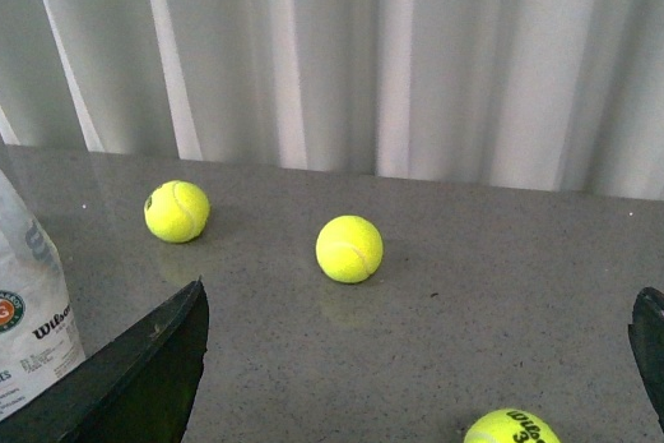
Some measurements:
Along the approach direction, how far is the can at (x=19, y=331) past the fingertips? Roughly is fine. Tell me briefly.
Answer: About 13cm.
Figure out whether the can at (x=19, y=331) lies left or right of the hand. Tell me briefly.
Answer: Left.
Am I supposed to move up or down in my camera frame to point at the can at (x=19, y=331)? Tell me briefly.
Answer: Down, in its own frame.
